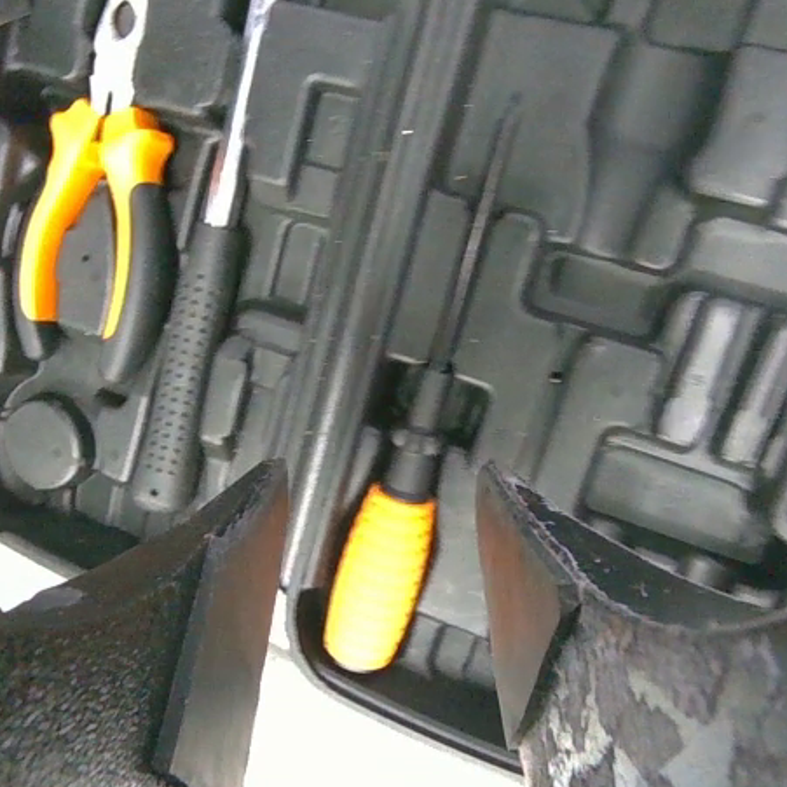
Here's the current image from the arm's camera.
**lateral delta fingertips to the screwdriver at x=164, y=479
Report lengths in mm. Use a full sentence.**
The horizontal offset in the image from the tool tip to the screwdriver at x=164, y=479 is 76 mm to the left.

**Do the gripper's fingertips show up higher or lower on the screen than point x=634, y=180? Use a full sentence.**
The gripper's fingertips are lower in the photo.

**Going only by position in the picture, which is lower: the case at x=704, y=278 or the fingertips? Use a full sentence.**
In the picture, the fingertips appear lower than the case at x=704, y=278.

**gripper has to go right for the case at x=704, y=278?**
yep

